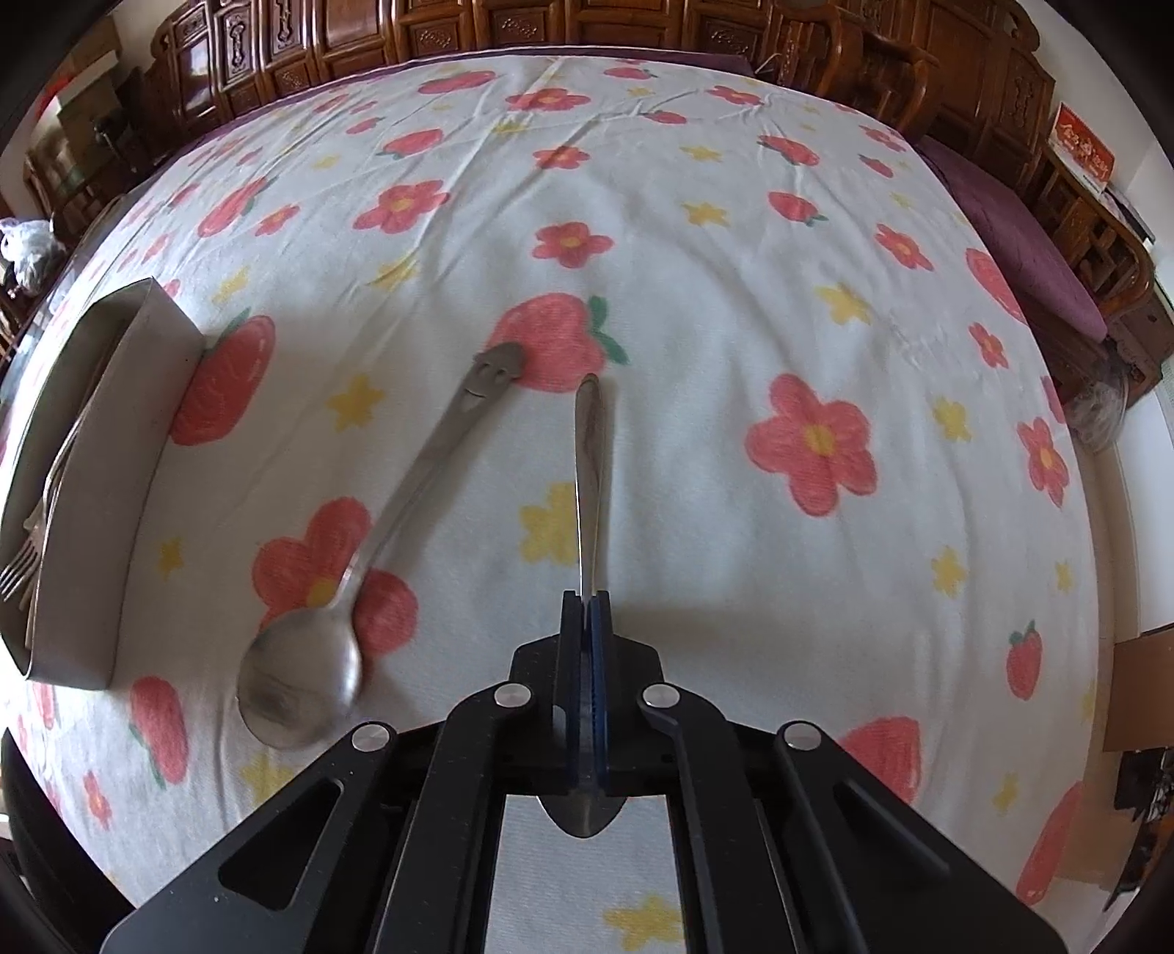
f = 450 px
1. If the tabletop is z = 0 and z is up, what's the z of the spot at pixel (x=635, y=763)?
5.7cm.
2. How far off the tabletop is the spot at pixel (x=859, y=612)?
0.0cm.
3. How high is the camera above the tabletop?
13.4cm.
